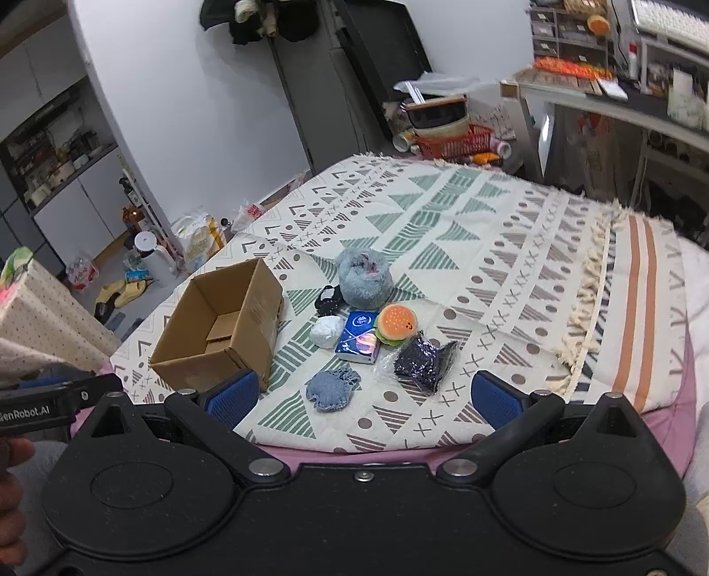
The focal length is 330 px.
[request] Tell me how far into the scene the burger toy at (396, 323) sits, measured from the camera. I need it in inches.
[reply] It's roughly 16.0 in from the lens.
[request] Along the viewing direction, how far away is the spot at (531, 263)? I need it in inches.
[reply] Close to 18.3 in.
[request] what is distance of the blue tissue pack at (359, 336) to the camera
I need it in inches.
[reply] 16.6 in from the camera.
[request] How far back from the lens is the white ball at (327, 332)? I need it in inches.
[reply] Close to 17.0 in.
[request] In this picture, how far from the camera is the grey fluffy plush at (363, 283)? I need it in inches.
[reply] It's 17.2 in away.
[request] What's the distance from my viewpoint to the spot at (335, 88)? I need it in inches.
[reply] It's about 53.3 in away.
[request] How much farther into the scene does the spot at (418, 88) lie than the spot at (586, 88)? I need it in inches.
[reply] It's 13.5 in deeper.
